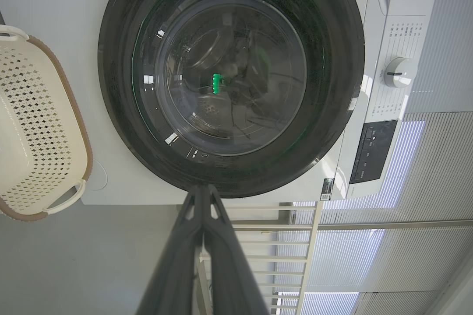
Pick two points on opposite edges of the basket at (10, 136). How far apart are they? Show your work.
Real size ≈ 26.9 cm
Opposite edges: (10, 26), (10, 216)
Size in the image = 216 - 26 = 190 px
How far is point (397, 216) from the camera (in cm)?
139.1
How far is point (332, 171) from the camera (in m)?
0.443
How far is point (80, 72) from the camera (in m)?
0.413
